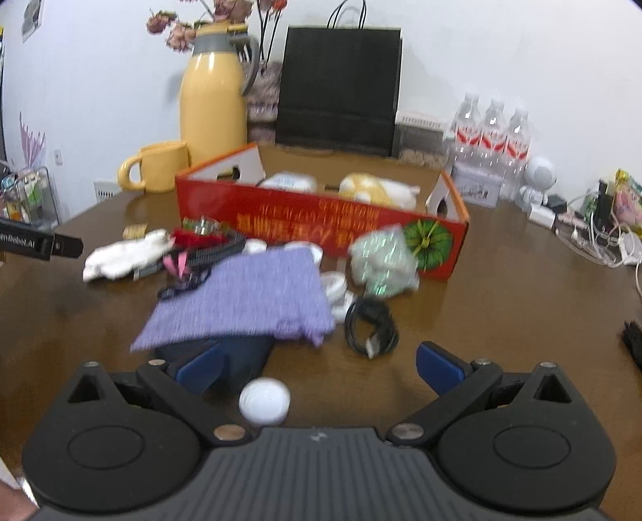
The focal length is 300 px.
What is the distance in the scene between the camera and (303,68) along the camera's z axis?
1.810ft

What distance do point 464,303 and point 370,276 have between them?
10.4 cm

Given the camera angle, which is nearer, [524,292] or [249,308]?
[249,308]

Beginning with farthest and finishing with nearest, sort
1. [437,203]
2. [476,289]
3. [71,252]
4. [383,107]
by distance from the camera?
1. [383,107]
2. [437,203]
3. [476,289]
4. [71,252]

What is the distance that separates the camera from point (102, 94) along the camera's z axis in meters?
0.829

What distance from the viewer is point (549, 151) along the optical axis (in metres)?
0.536

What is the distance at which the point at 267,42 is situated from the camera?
0.548 meters

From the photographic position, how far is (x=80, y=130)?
940 millimetres

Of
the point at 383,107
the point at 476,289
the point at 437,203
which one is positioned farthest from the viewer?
the point at 383,107

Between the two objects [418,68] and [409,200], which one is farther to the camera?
[418,68]

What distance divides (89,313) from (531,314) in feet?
1.444

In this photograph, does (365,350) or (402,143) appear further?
(402,143)

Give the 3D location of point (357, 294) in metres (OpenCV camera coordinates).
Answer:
(0.033, 0.031, 0.274)

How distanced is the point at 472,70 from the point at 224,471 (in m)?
0.763

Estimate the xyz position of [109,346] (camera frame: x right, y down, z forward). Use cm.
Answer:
(-16.9, 6.7, 19.2)

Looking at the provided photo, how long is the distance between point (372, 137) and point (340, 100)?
101 millimetres

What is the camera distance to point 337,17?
54.8 centimetres

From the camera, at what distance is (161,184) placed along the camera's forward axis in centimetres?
47.6

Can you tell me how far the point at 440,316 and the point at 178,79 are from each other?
0.943 metres

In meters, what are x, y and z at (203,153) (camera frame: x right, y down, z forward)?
(-0.219, -0.201, 0.514)

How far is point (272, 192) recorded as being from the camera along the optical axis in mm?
298

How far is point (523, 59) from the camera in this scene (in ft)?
1.527

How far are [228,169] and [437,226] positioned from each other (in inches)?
12.27
